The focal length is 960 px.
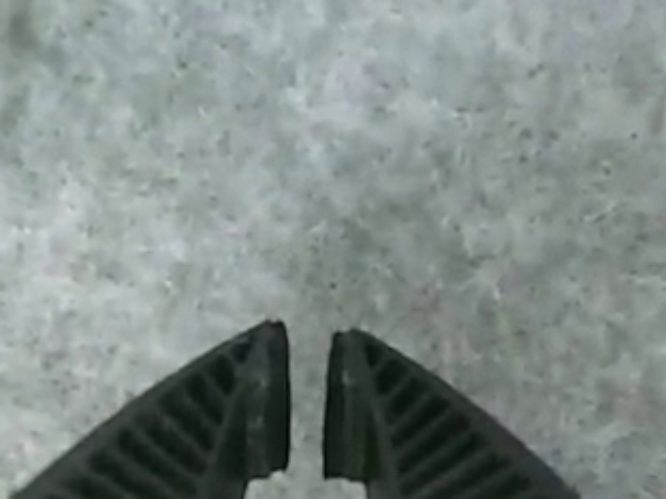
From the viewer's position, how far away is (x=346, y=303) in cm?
13.4

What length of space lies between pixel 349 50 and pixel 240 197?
0.97 inches

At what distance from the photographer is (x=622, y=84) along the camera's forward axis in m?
0.129

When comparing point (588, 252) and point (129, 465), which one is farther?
point (588, 252)

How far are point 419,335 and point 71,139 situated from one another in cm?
5.4

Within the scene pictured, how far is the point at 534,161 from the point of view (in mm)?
131

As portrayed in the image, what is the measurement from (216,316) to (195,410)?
0.024m

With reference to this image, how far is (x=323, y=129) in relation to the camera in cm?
12.9

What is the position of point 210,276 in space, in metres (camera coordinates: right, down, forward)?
(-0.017, 0.004, 0.132)

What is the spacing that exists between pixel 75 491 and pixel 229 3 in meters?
0.063

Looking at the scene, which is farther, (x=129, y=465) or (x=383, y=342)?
(x=383, y=342)

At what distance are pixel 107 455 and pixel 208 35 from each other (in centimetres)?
5.5

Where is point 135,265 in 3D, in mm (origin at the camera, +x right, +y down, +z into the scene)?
(-27, 2, 131)

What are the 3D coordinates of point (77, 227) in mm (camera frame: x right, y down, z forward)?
(-34, -3, 130)

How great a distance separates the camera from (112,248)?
0.131 metres

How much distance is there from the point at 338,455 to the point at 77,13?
2.57 inches

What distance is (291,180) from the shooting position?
130 millimetres

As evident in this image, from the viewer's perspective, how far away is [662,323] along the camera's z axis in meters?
0.136

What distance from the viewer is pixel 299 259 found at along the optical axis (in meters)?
0.132

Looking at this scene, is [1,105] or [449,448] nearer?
[449,448]

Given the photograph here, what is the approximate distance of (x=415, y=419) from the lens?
11.0 cm
